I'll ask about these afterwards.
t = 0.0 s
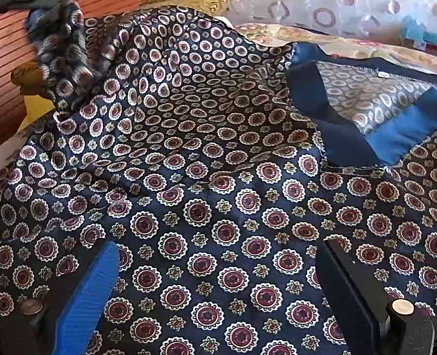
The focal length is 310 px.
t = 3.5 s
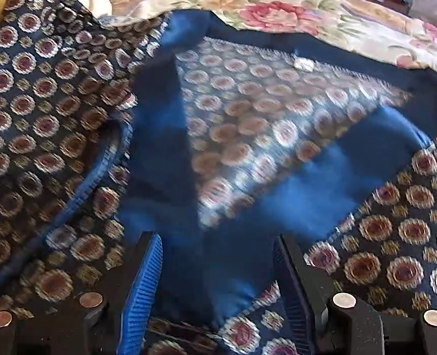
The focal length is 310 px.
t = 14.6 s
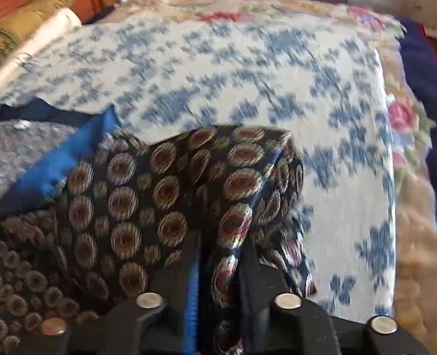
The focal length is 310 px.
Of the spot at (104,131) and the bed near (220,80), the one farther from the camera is the bed near (220,80).
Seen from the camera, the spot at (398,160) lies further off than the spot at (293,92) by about 287 mm.
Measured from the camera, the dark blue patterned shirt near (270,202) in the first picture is 179 mm away.
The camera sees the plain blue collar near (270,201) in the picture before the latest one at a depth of 153 mm.
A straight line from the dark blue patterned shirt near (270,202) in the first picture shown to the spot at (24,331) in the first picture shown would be 144 mm long.
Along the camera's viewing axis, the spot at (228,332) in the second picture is 113 mm out.
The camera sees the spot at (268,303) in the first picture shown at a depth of 135 mm.
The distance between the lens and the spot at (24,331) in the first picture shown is 63 mm.
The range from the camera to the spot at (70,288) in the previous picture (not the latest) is 124 mm.
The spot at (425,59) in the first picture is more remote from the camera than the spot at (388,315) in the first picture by 973 mm.
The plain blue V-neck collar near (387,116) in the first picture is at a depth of 255 mm.
